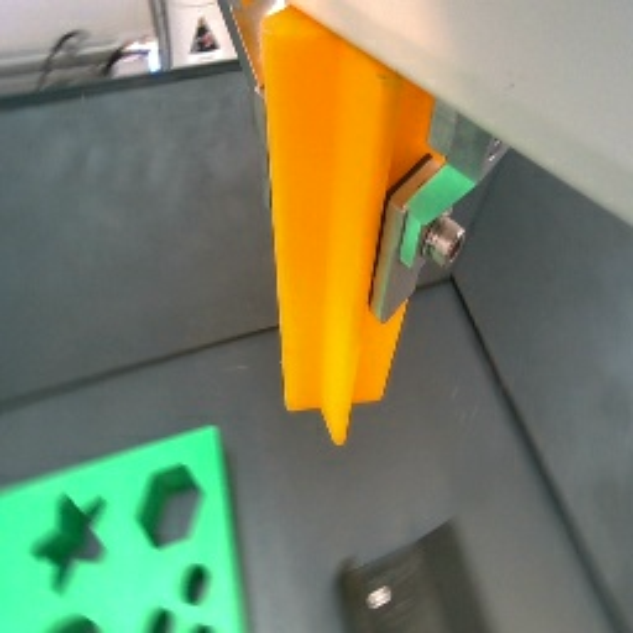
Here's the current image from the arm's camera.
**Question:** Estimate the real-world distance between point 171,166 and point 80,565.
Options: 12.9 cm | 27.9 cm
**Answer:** 27.9 cm

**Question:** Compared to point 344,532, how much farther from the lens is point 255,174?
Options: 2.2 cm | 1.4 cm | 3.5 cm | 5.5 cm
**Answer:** 5.5 cm

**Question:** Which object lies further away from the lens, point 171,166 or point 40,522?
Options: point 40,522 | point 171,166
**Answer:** point 171,166

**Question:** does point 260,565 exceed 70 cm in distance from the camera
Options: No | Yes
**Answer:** No

